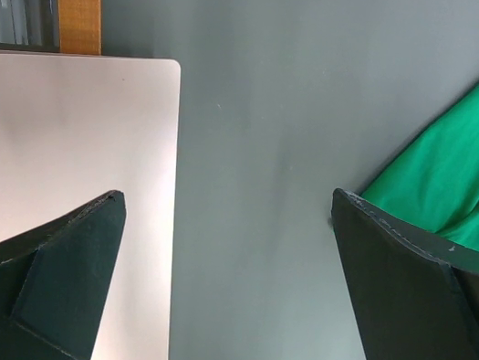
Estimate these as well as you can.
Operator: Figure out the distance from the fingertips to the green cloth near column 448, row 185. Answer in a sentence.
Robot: Right now, the green cloth near column 448, row 185 is 23.9 cm from the gripper tips.
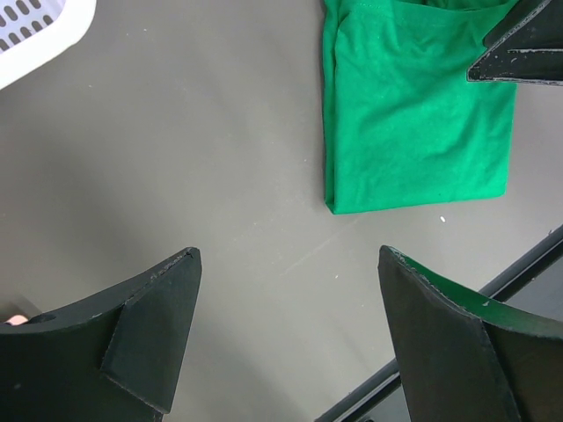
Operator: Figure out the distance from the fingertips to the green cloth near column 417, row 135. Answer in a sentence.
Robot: Right now, the green cloth near column 417, row 135 is 25.3 cm from the gripper tips.
